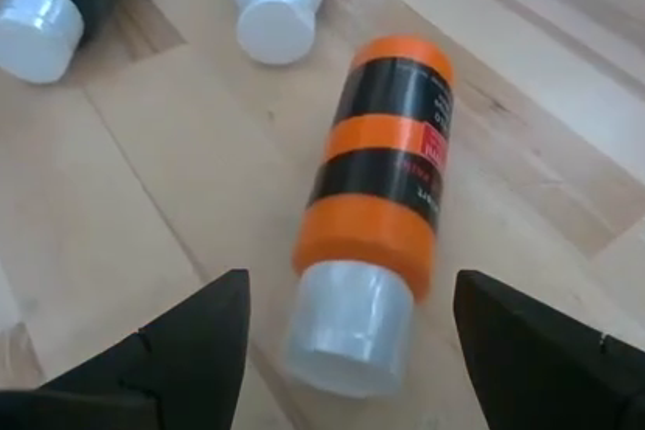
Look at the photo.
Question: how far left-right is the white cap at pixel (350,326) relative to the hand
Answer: 0.003 metres left

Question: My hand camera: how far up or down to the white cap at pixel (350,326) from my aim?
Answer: 0.003 metres down

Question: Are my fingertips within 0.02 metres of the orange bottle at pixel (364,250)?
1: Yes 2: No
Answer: 1

